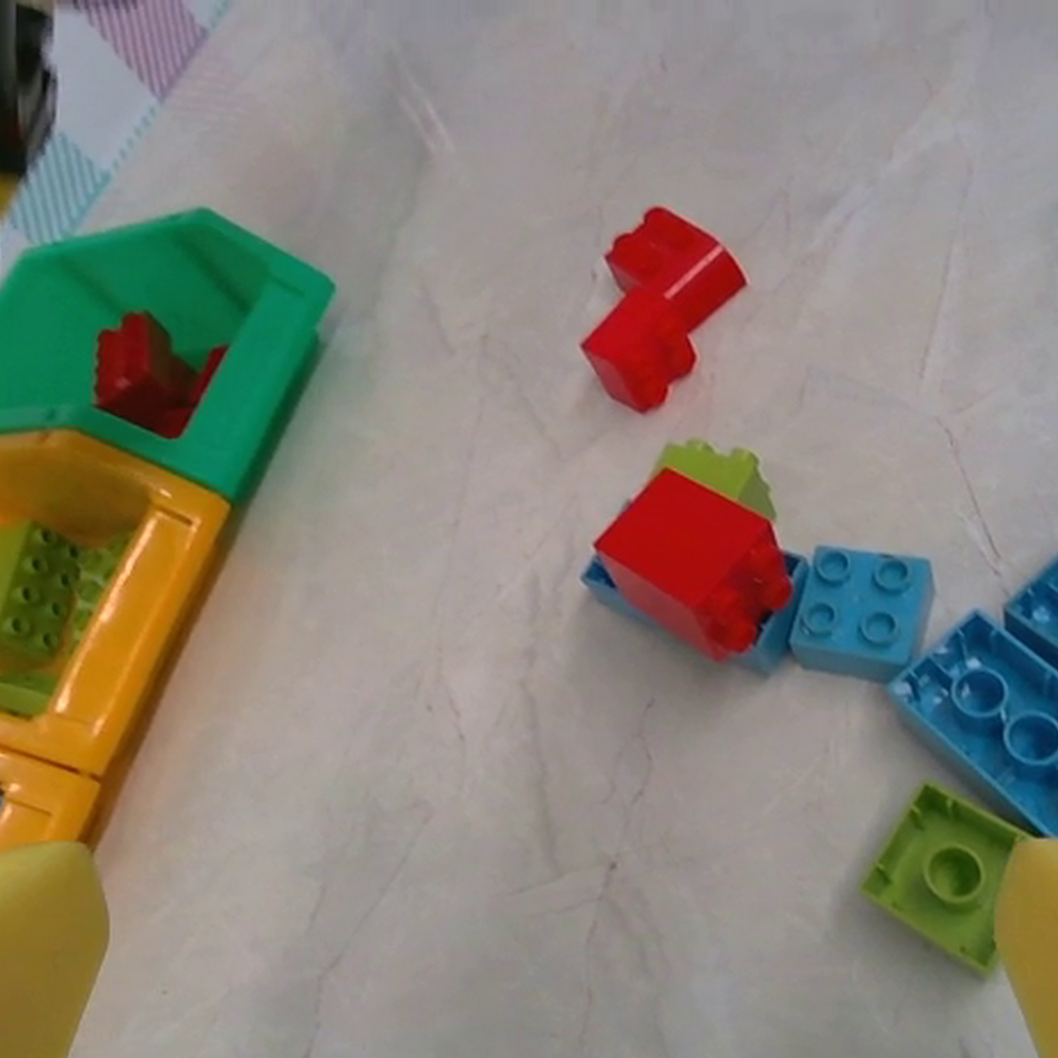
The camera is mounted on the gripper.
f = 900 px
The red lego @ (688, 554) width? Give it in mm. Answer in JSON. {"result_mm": 49}
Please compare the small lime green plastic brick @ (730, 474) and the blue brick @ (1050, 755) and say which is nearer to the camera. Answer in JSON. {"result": "blue brick"}
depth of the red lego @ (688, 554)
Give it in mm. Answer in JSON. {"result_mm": 236}
